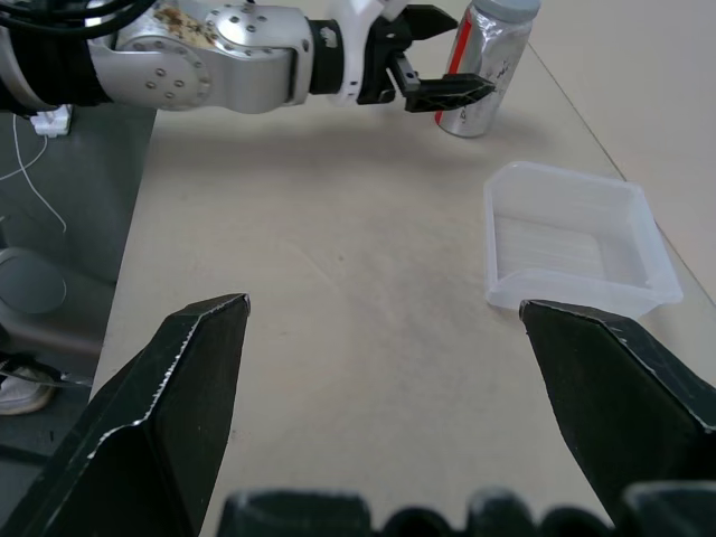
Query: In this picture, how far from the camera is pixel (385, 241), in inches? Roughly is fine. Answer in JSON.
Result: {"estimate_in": 12}
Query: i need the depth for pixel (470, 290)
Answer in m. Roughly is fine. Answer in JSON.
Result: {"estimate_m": 0.28}
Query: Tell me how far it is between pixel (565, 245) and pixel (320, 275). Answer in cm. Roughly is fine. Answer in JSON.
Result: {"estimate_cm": 18}
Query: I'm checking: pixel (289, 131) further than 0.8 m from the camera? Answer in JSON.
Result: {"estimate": false}
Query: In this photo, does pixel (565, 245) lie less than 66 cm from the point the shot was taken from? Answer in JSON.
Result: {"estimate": true}
